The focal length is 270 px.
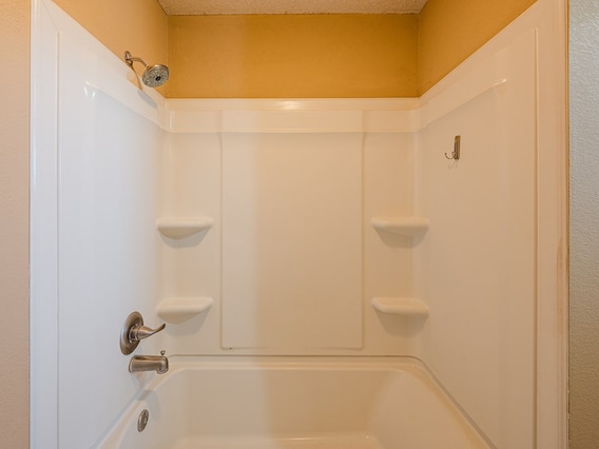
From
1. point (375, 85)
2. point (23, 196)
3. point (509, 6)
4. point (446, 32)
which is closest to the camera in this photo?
point (23, 196)

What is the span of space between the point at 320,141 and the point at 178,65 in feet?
2.59

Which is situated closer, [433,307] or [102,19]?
[102,19]

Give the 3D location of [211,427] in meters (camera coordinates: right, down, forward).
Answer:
(-0.41, 0.94, 1.25)

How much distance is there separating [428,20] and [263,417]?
198 centimetres

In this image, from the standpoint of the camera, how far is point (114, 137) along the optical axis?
2.87ft

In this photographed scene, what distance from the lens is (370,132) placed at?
132 centimetres

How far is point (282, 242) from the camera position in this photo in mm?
1317

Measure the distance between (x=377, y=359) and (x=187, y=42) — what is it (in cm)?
180

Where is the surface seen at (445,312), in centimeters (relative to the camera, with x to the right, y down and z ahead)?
(57, 35, 110)

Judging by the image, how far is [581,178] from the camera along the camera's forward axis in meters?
0.63

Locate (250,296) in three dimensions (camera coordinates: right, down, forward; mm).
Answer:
(-240, 348, 1302)

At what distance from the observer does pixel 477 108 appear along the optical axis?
904 millimetres

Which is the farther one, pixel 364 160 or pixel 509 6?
pixel 364 160

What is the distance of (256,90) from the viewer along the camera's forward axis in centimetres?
132

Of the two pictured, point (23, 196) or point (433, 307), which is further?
point (433, 307)

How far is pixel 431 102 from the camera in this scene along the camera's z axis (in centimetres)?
119

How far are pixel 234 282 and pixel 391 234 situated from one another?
2.60 feet

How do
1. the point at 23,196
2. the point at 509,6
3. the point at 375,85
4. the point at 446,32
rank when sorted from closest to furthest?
the point at 23,196, the point at 509,6, the point at 446,32, the point at 375,85

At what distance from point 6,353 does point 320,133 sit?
1.25 meters

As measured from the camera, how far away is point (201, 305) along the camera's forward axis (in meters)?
1.24

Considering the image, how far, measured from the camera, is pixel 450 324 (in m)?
1.06

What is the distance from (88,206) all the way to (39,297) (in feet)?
0.90
